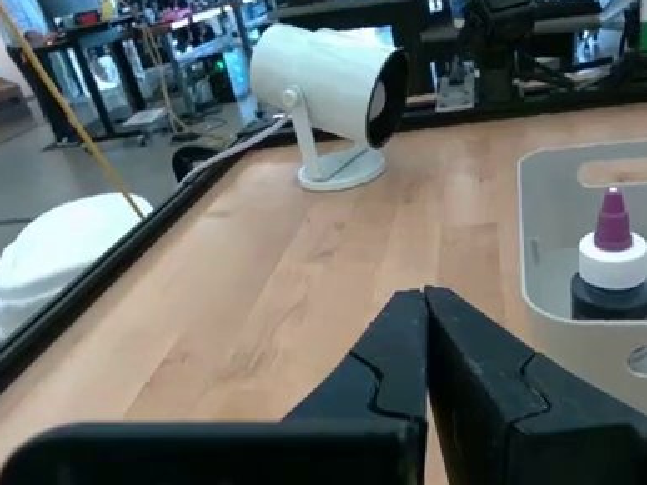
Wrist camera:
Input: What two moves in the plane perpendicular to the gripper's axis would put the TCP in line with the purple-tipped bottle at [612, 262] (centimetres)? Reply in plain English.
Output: Move the gripper 9.4cm to the right and 4.5cm down.
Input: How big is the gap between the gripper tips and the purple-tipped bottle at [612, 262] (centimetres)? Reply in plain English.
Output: My estimate: 15.4cm.
